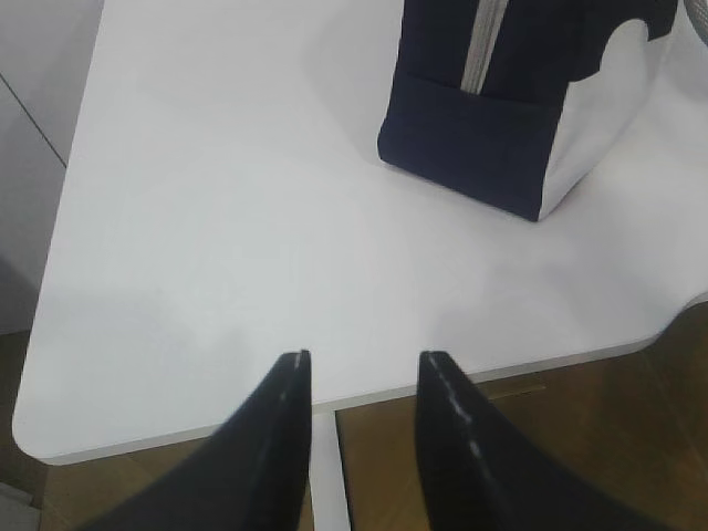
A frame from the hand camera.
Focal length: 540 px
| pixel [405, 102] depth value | 14 inches |
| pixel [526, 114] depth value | 13 inches |
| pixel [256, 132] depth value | 19 inches |
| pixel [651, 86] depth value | 15 inches |
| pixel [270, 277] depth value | 15 inches |
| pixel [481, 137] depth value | 14 inches |
